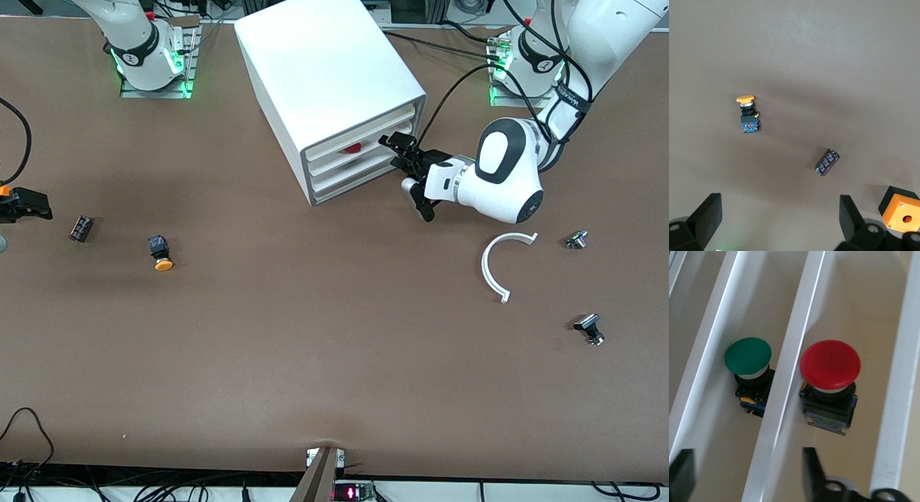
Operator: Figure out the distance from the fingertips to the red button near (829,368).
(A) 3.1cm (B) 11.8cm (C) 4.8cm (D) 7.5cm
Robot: (D)
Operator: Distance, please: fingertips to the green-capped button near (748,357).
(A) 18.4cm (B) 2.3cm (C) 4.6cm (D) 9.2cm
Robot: (D)
